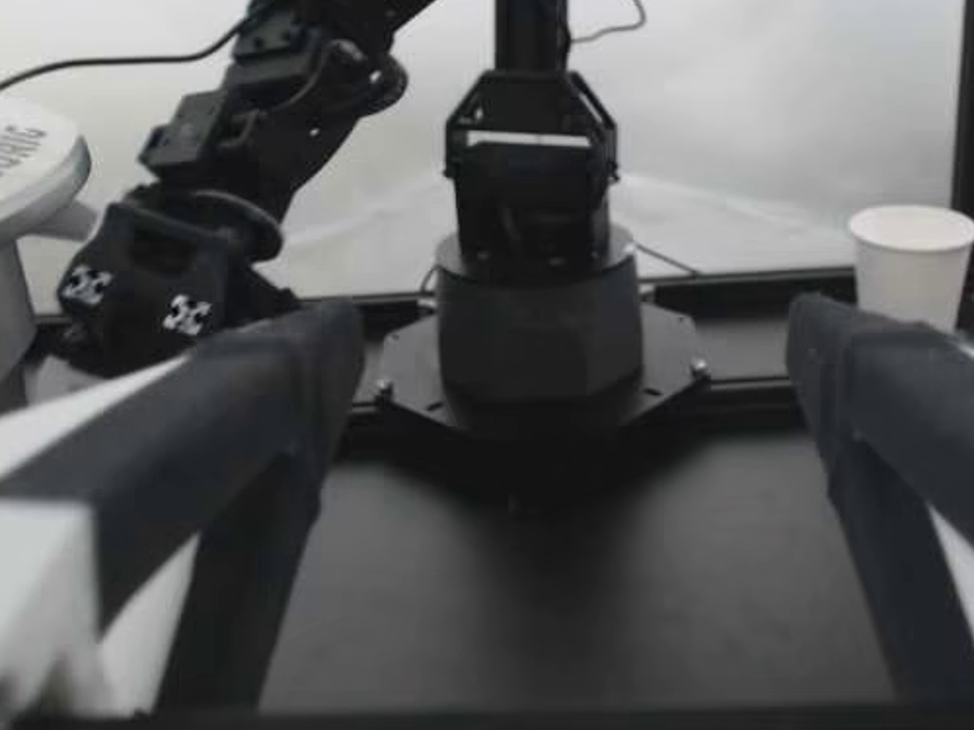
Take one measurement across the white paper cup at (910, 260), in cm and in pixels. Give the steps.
True span ≈ 6.7 cm
Endpoints: (853, 246), (965, 274)
Span in pixels = √((965 − 853)² + (274 − 246)²) = 115 px
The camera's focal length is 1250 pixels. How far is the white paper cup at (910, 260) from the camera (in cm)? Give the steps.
Depth = focal length × true span ÷ span in pixels = 1250 × 6.7 ÷ 115 = 72.8 cm
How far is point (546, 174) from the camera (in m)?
0.659
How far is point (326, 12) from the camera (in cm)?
52.9
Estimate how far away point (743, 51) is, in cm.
94.0
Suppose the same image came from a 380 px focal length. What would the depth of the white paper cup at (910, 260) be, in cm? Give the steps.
Depth = focal length × true span ÷ span in pixels = 380 × 6.7 ÷ 115 = 22.1 cm
